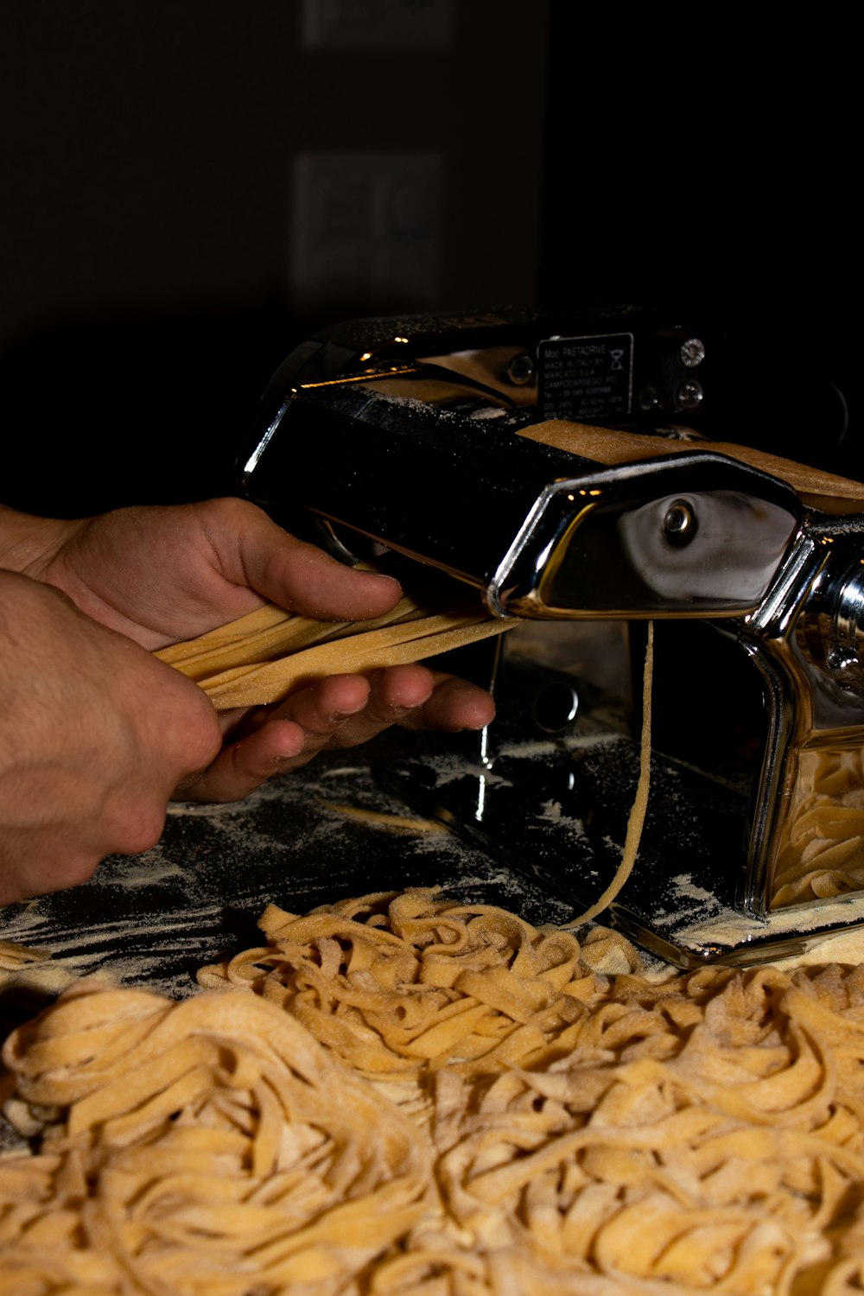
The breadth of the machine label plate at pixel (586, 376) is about 3.5 cm.
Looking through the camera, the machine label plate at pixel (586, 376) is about 81.9 cm away.
